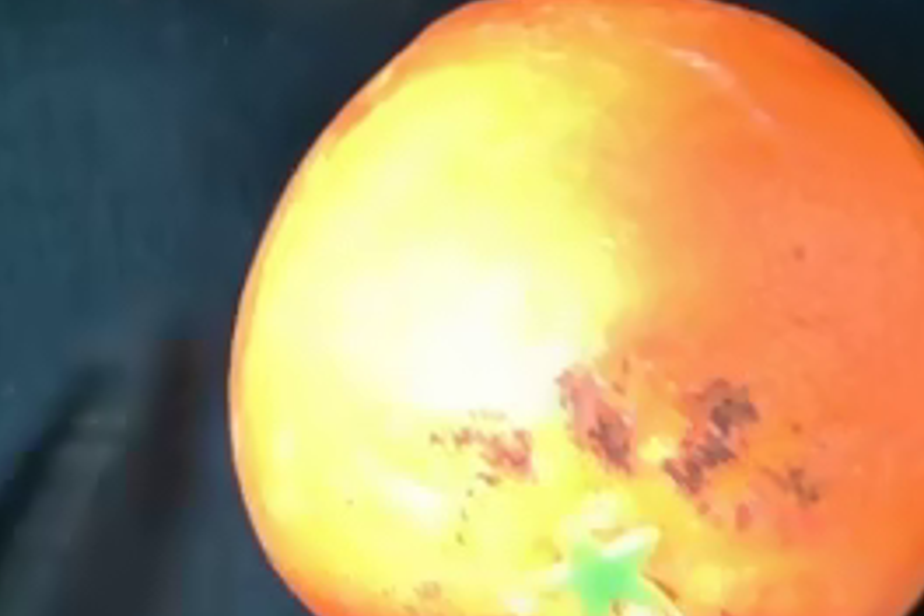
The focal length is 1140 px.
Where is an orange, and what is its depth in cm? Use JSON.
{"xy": [617, 355], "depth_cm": 7.7}
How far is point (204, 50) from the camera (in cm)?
13.4
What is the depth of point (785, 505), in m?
0.08
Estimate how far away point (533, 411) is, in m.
0.08
